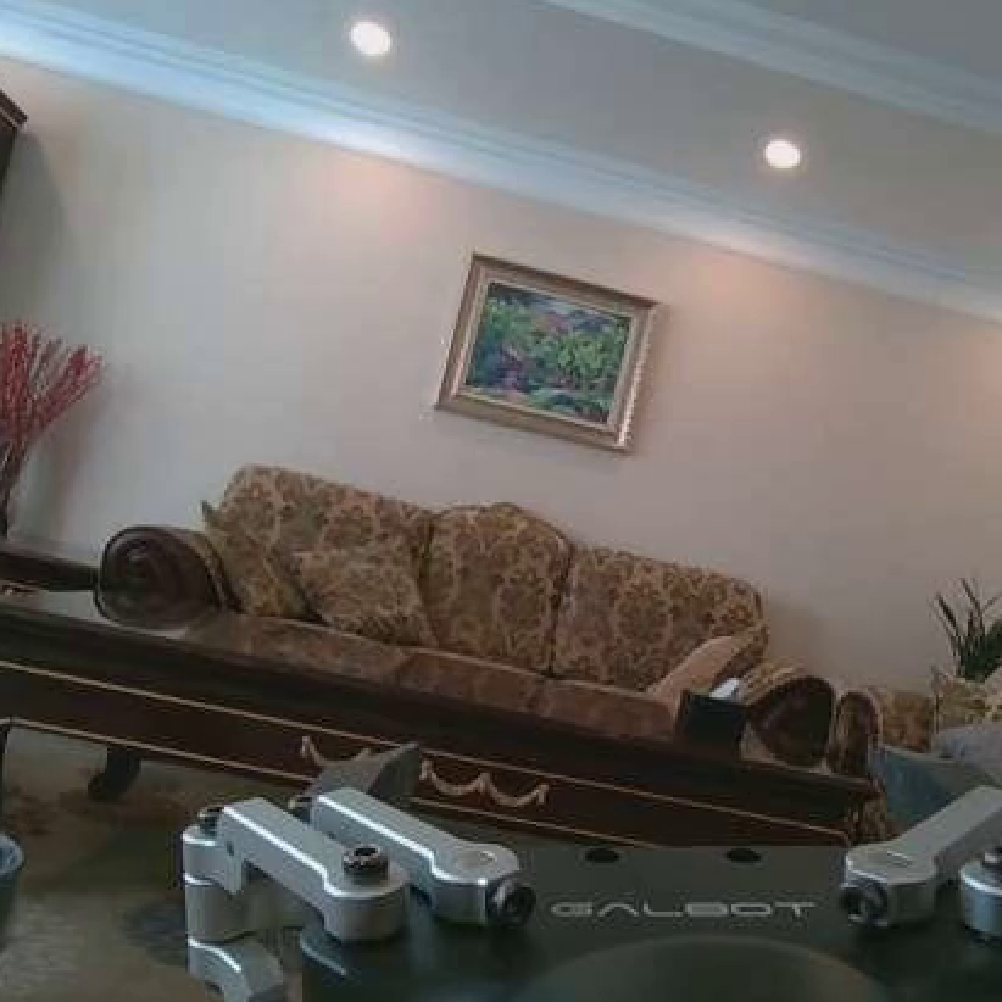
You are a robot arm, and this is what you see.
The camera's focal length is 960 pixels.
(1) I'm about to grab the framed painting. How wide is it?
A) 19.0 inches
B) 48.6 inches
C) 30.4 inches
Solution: C)
